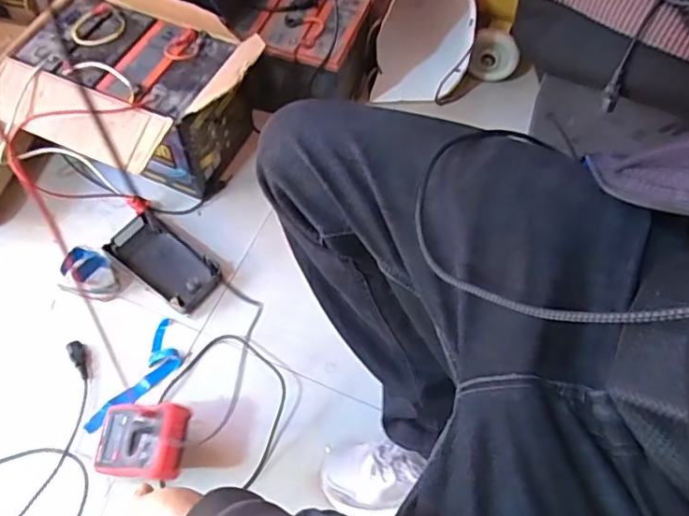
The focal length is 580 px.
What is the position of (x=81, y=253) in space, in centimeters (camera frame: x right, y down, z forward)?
(-41.4, -0.7, 90.7)

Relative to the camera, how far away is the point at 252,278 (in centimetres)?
95.2

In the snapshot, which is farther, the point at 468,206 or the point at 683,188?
the point at 468,206

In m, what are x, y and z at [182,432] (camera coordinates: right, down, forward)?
(-0.196, 0.210, 0.694)

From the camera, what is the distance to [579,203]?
1.472 feet

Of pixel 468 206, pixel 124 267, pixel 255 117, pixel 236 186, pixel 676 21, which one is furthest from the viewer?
pixel 255 117

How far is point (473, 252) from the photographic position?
1.482 ft

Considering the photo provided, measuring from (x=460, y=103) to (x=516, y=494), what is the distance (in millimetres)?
914

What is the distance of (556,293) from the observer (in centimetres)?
43.3

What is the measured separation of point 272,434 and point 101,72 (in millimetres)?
601

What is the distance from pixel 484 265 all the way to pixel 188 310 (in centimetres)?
59.0

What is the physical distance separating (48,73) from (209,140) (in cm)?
25.6

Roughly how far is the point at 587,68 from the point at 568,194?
467 millimetres

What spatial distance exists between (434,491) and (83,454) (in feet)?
1.968

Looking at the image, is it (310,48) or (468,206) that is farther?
(310,48)

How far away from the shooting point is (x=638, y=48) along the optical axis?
2.486 feet

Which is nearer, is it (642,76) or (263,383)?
(642,76)

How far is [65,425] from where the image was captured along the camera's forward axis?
821mm

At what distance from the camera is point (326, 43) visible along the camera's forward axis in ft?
3.226

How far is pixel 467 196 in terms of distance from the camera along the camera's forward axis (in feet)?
1.525

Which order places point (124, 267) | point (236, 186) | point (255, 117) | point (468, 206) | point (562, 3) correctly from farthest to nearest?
point (255, 117) → point (236, 186) → point (124, 267) → point (562, 3) → point (468, 206)

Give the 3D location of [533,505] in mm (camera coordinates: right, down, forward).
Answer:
(119, 156, 368)

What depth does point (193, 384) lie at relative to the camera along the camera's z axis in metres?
0.861
